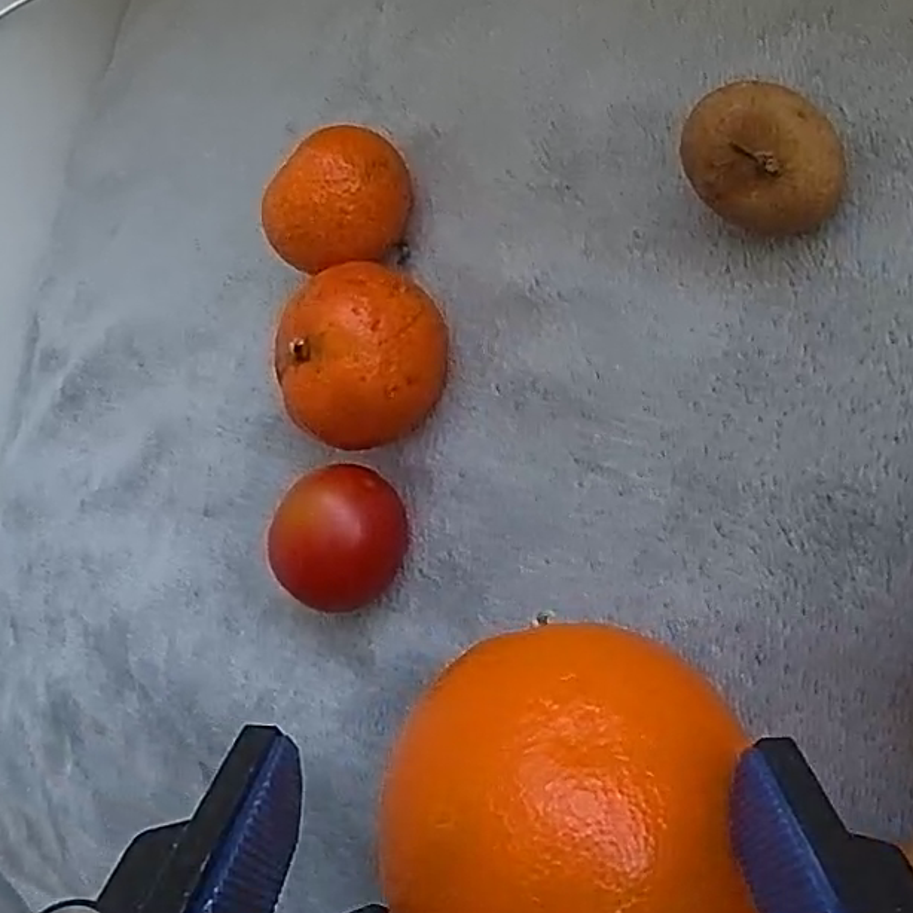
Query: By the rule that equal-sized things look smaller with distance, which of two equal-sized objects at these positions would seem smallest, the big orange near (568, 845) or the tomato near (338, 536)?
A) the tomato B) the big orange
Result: A
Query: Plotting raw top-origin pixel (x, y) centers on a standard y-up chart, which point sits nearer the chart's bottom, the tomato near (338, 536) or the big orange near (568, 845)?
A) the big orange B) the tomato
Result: B
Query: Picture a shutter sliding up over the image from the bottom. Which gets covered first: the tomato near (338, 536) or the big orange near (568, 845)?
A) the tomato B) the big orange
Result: B
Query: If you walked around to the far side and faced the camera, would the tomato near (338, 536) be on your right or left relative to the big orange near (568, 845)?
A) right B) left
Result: A
